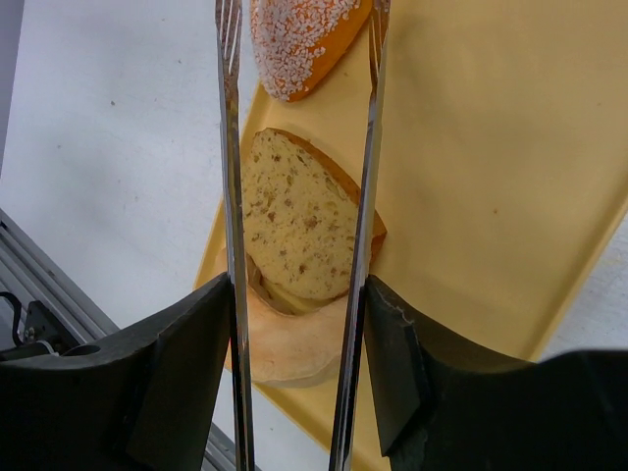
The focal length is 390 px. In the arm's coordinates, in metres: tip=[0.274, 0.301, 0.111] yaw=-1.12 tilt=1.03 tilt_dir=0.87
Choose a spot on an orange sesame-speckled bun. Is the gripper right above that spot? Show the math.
Orange sesame-speckled bun: pixel (301, 36)
Where the gripper would land: (391, 272)
Error right in the picture ≈ -0.033 m
Error up in the picture ≈ 0.128 m
Picture right, in the arm's axes = (cos(yaw), sin(yaw)) = (cos(-1.12), sin(-1.12)) = (0.436, -0.900)
Picture up, in the arm's axes = (-sin(yaw), cos(yaw)) = (0.900, 0.436)
Move = error right × picture right + error up × picture up = -0.033 × (0.436, -0.900) + 0.128 × (0.900, 0.436) = (0.101, 0.086) m
Target = tip + move = (0.274, 0.301) + (0.101, 0.086) = (0.375, 0.387) m
Distance to move = √(0.101² + 0.086²) = 0.133 m
Lined up (within 0.02 m)? 0.133 ≥ 0.02, so no
